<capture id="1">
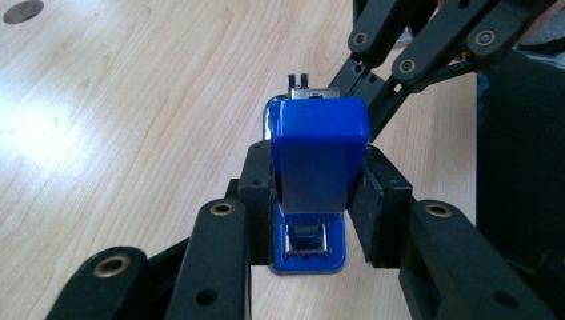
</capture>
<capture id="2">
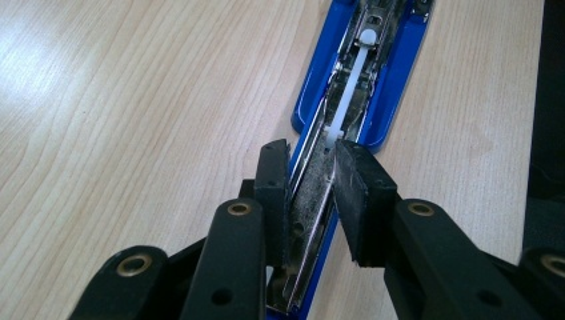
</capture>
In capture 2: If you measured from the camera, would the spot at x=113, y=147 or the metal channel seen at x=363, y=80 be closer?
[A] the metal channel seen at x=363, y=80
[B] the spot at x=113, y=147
A
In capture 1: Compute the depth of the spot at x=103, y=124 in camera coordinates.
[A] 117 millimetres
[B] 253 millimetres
B
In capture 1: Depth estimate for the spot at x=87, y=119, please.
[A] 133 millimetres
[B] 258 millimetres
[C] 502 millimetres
B
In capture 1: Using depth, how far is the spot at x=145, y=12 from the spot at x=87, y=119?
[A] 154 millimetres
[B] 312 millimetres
A
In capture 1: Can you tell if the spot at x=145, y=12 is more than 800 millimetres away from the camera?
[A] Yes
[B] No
B
